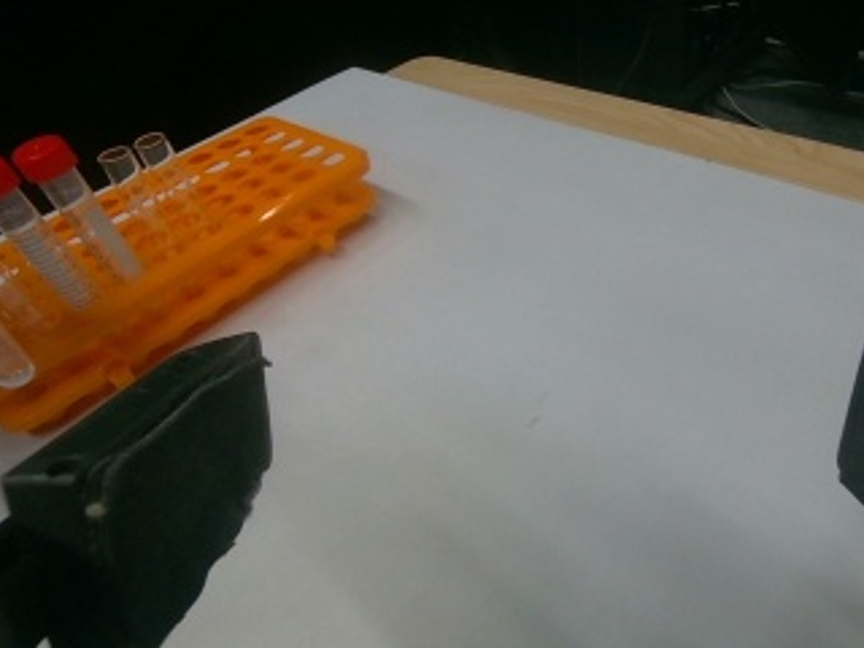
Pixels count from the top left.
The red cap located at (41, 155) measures 0.8 in across.
